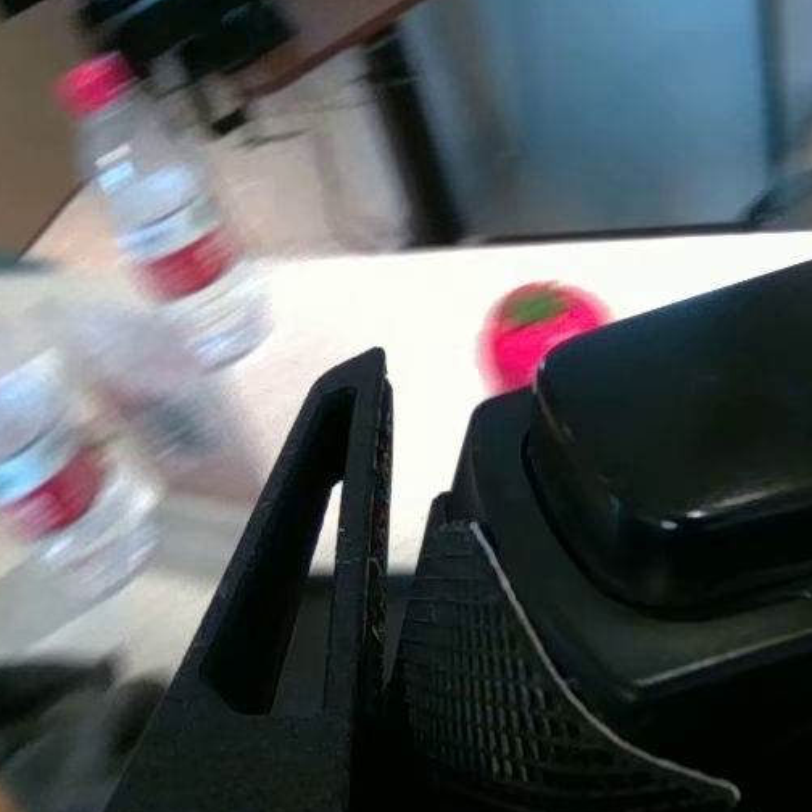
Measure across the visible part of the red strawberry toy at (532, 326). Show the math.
True size: about 6.9 cm
Edges: (482, 368), (578, 290)
Size in pixels = sqrt((578 - 482)^2 + (368 - 290)^2) = 124 px
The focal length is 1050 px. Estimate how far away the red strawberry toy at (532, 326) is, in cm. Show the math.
Depth = focal length * true size / size in pixels = 1050 * 6.9 / 124 = 58.4 cm
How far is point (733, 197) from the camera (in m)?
1.974
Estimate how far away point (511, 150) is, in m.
2.033
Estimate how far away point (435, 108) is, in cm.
198.5
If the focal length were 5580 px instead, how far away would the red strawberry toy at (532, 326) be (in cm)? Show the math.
Depth = focal length * true size / size in pixels = 5580 * 6.9 / 124 = 310.5 cm
